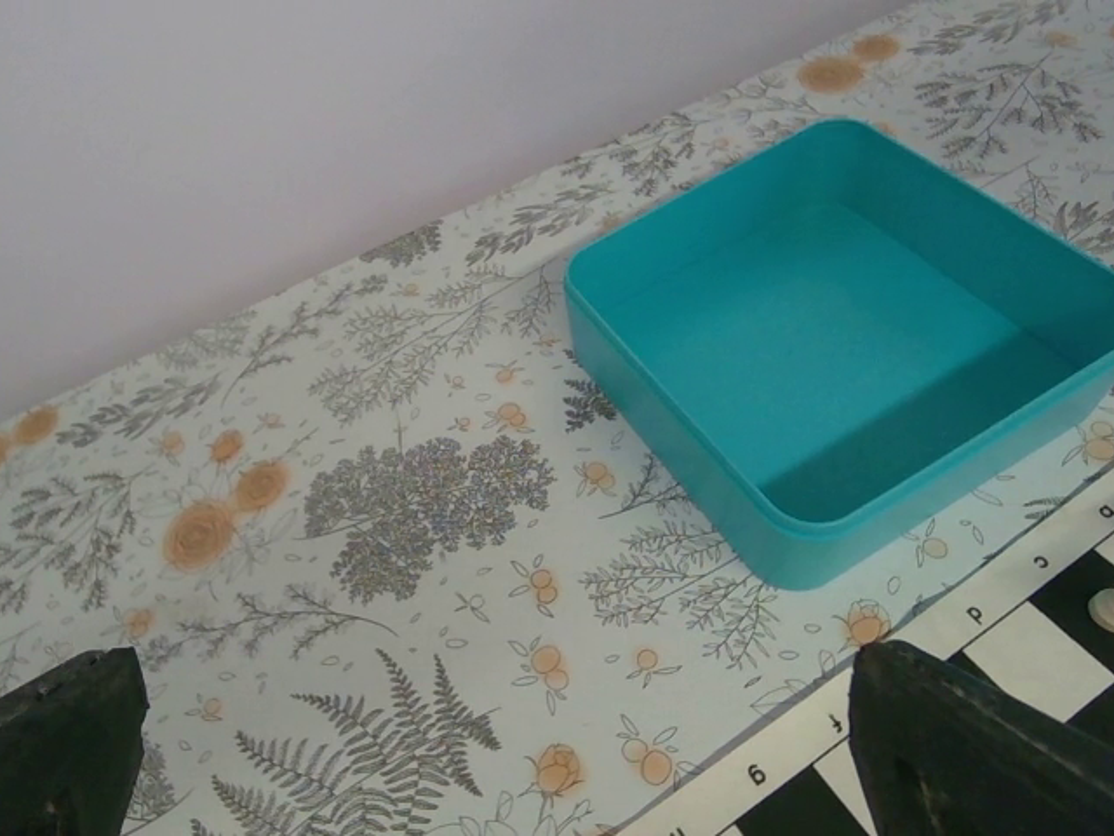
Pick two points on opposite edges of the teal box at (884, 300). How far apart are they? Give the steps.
True size ≈ 19.5 cm
Edge pixels: (651, 449), (1019, 216)
Size in pixels = sqrt((1019 - 651)^2 + (449 - 216)^2) = 436 px
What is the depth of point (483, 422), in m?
0.404
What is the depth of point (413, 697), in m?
0.329
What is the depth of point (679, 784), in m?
0.289
